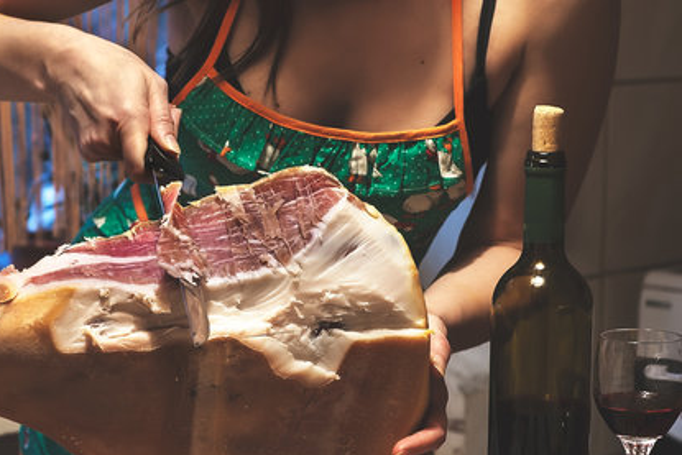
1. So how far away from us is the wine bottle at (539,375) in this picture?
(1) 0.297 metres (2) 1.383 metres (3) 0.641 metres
2
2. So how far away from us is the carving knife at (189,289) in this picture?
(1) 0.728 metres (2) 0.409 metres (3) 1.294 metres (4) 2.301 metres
3
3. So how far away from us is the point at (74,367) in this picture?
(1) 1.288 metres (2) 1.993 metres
1
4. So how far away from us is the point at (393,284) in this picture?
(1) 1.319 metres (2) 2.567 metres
1
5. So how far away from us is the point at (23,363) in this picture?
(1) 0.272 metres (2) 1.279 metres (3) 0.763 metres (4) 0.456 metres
2
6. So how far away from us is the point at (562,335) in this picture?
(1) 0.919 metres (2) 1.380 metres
2
